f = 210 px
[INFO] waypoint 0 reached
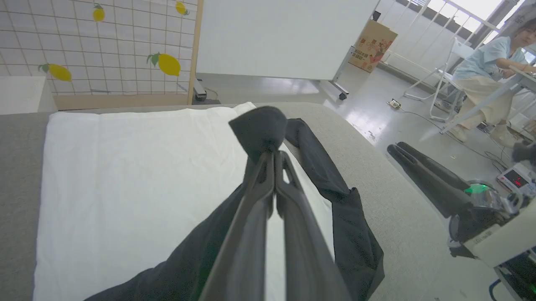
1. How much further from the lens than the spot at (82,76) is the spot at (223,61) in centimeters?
About 41.8 cm.
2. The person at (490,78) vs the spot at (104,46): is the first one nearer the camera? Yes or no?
No.
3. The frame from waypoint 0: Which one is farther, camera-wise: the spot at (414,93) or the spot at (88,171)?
The spot at (414,93).
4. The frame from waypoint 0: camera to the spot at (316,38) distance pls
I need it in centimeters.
About 129.7 cm.
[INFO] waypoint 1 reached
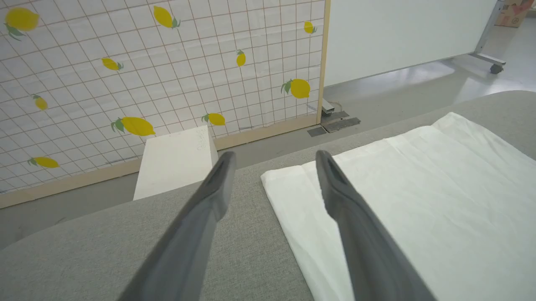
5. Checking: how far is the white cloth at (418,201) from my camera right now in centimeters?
About 23.9 cm.
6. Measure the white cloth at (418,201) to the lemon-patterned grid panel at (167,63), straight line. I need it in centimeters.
About 67.8 cm.
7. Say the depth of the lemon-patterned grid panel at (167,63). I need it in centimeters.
About 61.0 cm.
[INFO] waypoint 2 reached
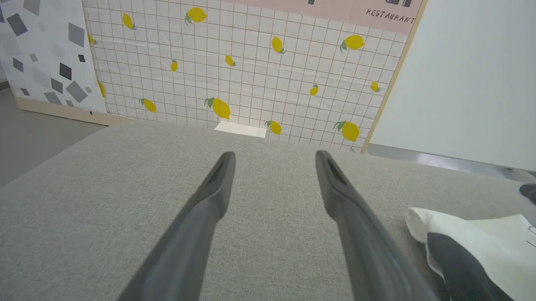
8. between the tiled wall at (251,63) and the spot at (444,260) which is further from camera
The tiled wall at (251,63).
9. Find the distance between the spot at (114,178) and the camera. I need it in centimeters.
About 28.0 cm.
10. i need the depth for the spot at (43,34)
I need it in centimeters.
About 84.3 cm.
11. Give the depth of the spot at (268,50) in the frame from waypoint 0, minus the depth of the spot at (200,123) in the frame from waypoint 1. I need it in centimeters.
42.5 cm.
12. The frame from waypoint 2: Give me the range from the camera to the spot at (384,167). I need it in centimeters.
About 39.7 cm.
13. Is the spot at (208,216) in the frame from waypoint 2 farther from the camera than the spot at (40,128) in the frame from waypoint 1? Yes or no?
No.
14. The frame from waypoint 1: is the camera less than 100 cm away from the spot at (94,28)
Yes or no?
Yes.
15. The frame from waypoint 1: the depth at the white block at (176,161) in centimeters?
About 65.1 cm.
